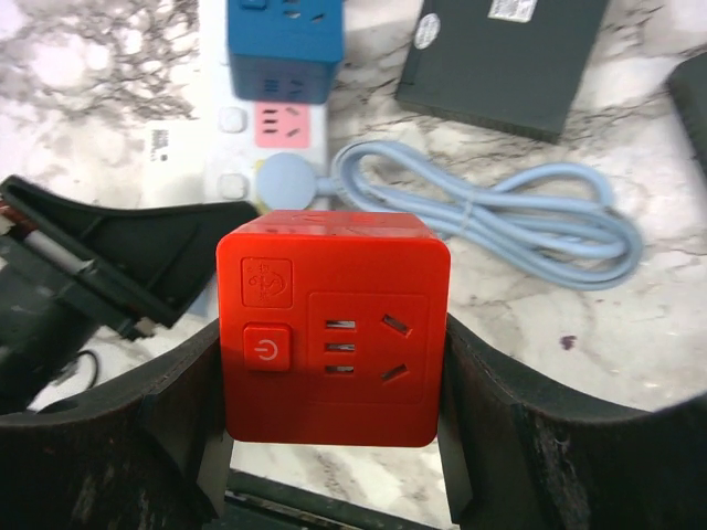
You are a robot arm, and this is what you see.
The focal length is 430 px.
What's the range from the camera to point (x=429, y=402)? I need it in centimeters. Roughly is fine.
about 11 centimeters

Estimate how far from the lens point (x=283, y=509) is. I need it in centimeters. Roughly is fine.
about 35 centimeters

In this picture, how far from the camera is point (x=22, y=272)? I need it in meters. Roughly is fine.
about 0.20 meters

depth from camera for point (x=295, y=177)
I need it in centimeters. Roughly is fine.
about 26 centimeters

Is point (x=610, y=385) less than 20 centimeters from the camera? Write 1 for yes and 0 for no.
0

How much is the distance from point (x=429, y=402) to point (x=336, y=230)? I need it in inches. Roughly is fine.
about 2 inches

